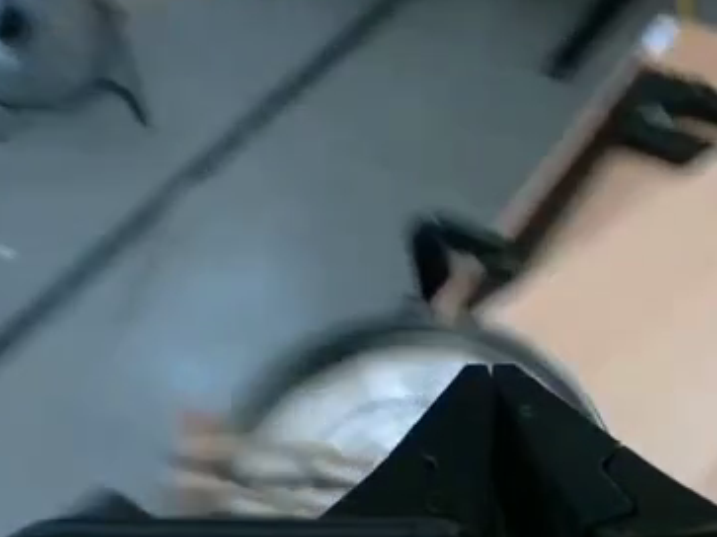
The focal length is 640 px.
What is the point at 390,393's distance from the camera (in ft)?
0.40

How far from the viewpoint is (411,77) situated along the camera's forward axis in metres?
2.00

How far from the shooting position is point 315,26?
227.2 centimetres

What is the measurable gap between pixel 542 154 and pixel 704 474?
1599mm

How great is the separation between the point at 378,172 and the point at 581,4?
981mm

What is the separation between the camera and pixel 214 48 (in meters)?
2.29

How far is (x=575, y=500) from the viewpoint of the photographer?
0.06 metres

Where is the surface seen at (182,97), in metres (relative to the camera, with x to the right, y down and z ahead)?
(-0.560, -0.552, 2.145)

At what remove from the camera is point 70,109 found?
2212 mm

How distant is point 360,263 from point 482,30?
1006mm

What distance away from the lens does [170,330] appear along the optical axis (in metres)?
1.57

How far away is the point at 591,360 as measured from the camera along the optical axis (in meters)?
0.21

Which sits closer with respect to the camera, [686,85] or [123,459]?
[686,85]

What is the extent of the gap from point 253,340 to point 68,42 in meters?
1.11

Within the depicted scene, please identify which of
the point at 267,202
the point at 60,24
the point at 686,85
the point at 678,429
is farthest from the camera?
the point at 60,24

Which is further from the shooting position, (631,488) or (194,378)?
(194,378)

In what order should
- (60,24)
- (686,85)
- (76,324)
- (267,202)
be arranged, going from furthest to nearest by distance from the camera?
(60,24) → (267,202) → (76,324) → (686,85)

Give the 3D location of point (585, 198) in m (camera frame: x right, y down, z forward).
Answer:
(0.166, -0.051, 0.452)

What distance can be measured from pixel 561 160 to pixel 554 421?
1.374ft

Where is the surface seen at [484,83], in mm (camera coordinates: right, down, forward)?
(386, -560, 1920)

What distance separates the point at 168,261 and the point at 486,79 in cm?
106.0

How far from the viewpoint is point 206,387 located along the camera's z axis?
1449 mm

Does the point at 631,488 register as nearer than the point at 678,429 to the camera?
Yes
